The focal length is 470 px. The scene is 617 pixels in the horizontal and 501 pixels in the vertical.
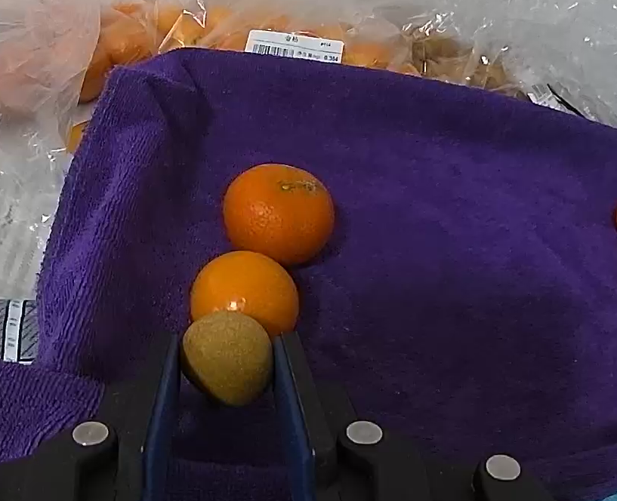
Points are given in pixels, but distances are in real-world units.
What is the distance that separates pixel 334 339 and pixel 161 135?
0.333 ft

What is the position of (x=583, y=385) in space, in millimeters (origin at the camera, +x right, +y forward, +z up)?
(117, 163, -56)

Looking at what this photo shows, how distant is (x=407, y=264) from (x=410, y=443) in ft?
0.380

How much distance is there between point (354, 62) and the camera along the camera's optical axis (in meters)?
0.253

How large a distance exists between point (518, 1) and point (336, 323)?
291 millimetres

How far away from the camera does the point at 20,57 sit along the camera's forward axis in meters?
0.181

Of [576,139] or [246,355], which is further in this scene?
[576,139]

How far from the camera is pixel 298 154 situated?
22.4cm

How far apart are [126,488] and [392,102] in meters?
0.224

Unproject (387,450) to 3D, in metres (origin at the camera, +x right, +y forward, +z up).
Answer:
(0.015, 0.077, -0.035)

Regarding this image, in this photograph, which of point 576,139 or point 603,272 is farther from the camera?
point 576,139

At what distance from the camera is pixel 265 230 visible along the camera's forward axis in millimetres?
158

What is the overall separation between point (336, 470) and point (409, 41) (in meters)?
0.286

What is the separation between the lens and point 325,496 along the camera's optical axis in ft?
0.233

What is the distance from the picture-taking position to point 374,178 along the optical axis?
224 millimetres

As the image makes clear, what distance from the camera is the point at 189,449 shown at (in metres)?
0.118

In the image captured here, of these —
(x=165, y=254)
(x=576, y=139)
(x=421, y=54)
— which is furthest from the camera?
(x=421, y=54)

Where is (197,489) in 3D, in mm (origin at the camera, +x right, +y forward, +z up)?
(-22, 89, -52)

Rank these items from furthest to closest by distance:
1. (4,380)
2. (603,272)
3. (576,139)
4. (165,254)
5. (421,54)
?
(421,54) > (576,139) > (603,272) > (165,254) > (4,380)

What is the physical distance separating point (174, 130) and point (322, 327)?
101mm

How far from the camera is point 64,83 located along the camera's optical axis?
183 mm

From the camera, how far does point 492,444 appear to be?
0.142 metres

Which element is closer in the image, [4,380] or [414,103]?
[4,380]
